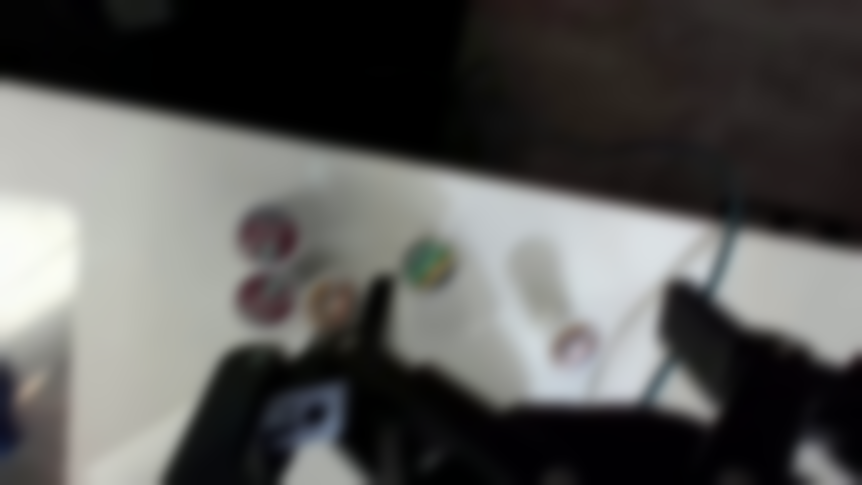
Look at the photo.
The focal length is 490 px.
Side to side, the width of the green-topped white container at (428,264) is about 4.8 centimeters.
